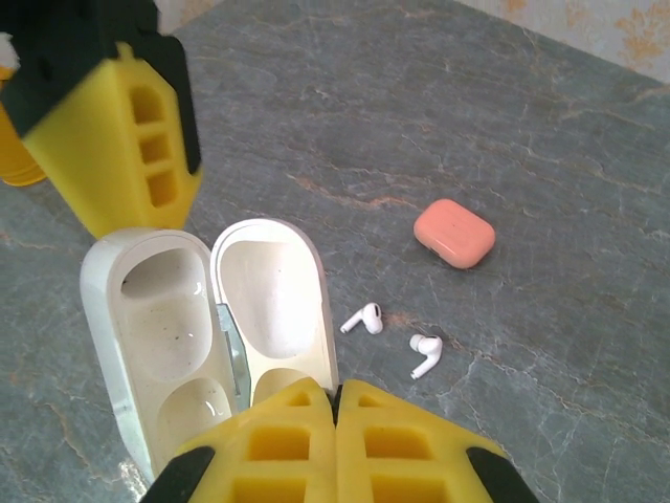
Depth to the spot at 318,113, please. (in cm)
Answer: 44.5 centimetres
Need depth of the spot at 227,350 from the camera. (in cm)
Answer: 9.1 centimetres
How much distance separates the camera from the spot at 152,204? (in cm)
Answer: 11.9 centimetres
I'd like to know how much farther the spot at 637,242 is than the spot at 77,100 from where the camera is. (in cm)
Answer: 19.9 centimetres
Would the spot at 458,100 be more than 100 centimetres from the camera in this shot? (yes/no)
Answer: No
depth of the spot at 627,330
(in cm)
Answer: 27.8 centimetres
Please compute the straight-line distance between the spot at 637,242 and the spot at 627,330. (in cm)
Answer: 7.4 centimetres
